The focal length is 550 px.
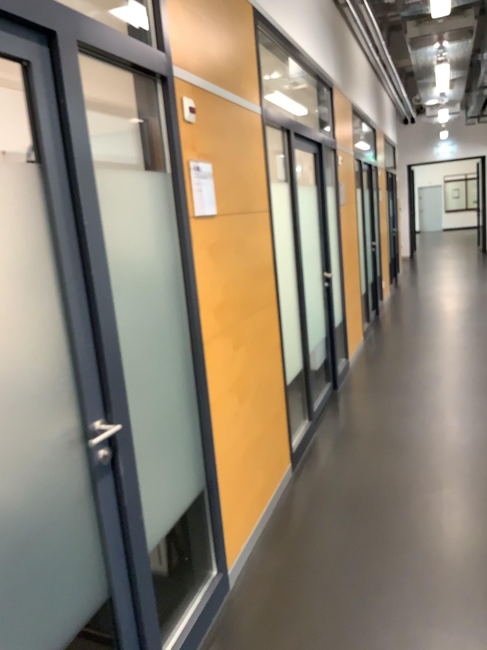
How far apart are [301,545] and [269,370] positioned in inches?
34.6

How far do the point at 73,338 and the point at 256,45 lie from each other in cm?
228

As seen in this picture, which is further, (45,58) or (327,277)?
(327,277)

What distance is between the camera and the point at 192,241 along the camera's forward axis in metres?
2.12

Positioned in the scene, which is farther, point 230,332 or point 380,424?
point 380,424

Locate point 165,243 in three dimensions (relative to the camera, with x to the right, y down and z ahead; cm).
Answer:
(-28, -27, 197)

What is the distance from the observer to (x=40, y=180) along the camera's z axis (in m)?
1.40

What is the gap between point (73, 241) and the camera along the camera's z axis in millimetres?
1454

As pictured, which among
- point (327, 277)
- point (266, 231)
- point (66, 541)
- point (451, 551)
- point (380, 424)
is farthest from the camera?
point (327, 277)

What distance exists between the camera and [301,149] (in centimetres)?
378

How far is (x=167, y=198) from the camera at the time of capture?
199cm

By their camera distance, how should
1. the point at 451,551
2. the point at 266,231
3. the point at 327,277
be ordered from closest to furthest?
the point at 451,551, the point at 266,231, the point at 327,277

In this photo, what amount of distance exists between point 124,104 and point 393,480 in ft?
7.99

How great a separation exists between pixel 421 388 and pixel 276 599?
8.80 ft

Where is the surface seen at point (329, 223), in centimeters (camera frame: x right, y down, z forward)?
(71, -76, 443)

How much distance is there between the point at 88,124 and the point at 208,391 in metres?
1.12

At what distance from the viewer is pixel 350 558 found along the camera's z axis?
2.48 meters

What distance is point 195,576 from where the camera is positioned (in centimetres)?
235

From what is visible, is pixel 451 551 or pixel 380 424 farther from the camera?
pixel 380 424

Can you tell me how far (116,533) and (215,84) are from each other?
6.02 ft

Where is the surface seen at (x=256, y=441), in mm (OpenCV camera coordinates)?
(69, 622, 2754)

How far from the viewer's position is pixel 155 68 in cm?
190

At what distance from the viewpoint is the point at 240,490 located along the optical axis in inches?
101
